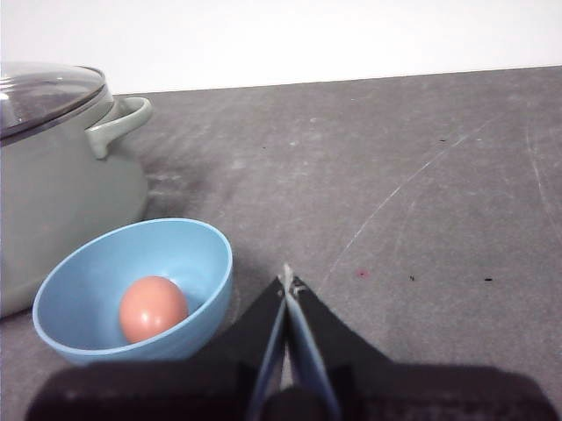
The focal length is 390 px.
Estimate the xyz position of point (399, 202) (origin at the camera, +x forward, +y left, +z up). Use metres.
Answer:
(0.382, -0.108, 0.007)

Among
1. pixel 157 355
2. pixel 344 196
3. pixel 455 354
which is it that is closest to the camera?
pixel 157 355

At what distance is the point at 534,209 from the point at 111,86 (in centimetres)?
79.0

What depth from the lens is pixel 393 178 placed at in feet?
1.377

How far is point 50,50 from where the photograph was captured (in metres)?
0.797

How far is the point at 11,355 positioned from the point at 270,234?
0.212m

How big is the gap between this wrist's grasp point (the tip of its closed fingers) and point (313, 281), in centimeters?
17.5

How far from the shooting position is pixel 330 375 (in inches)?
2.85

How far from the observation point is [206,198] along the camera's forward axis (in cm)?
43.0

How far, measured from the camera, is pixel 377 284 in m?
0.296

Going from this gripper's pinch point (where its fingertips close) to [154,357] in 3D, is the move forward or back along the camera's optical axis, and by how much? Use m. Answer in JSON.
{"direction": "forward", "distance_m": 0.078}

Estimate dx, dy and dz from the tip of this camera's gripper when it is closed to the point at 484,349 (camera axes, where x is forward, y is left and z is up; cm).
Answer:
(10.7, -11.9, -5.9)

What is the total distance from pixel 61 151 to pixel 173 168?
0.739ft

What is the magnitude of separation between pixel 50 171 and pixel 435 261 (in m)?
0.287

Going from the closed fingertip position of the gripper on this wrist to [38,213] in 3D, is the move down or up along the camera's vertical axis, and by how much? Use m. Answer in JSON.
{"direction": "up", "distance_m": 0.023}

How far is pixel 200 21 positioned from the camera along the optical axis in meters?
0.721

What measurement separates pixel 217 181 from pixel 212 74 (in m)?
0.398

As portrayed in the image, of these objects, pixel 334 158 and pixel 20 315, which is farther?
pixel 334 158

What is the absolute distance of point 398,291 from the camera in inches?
11.31

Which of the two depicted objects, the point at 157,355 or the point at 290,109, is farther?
the point at 290,109

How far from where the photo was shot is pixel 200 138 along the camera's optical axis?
0.577m

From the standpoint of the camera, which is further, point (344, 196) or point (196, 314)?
point (344, 196)

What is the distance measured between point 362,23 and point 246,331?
699 mm

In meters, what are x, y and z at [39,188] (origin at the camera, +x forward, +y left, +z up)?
(0.267, 0.167, 0.014)

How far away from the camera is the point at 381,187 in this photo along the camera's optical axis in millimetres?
409

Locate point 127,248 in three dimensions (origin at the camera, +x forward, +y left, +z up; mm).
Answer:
(296, 120, -30)

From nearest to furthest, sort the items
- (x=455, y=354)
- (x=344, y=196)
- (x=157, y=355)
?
1. (x=157, y=355)
2. (x=455, y=354)
3. (x=344, y=196)
